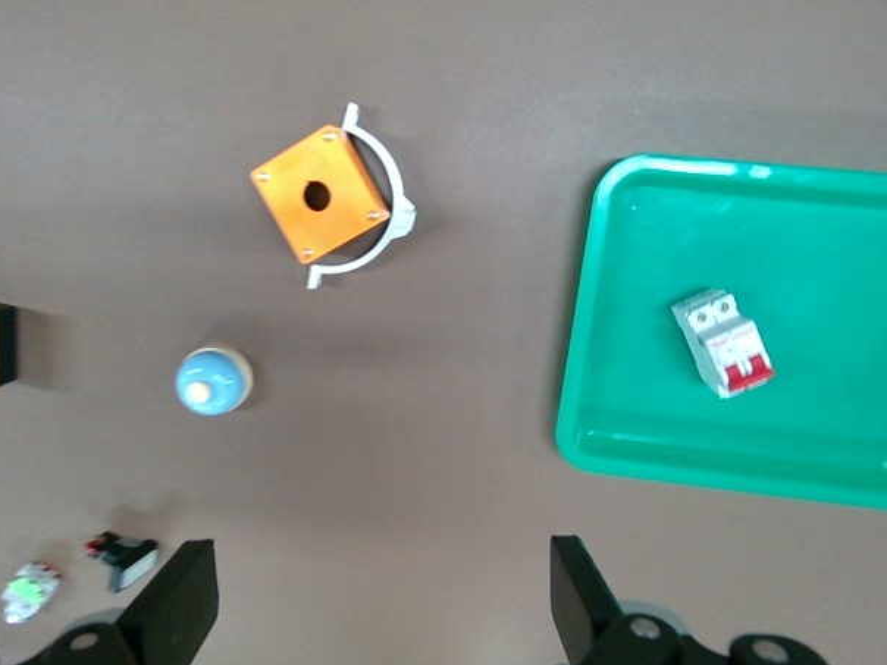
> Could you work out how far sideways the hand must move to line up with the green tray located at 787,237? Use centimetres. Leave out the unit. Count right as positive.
30.2
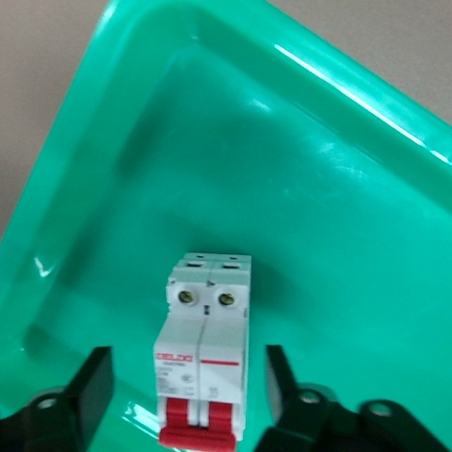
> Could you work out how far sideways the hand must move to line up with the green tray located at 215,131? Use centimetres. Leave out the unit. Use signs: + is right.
1.2
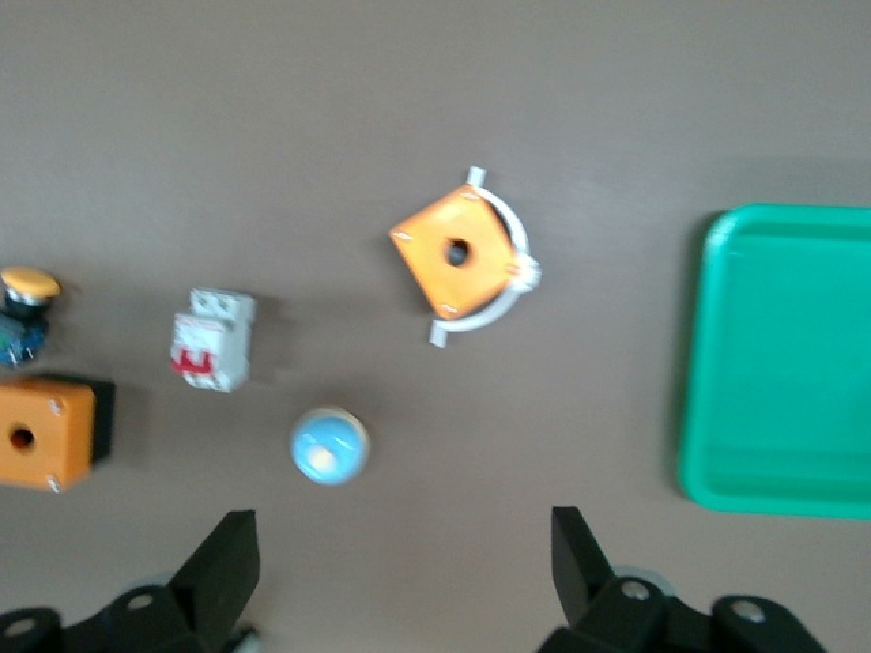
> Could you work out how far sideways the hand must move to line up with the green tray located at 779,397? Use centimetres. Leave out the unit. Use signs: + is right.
31.8
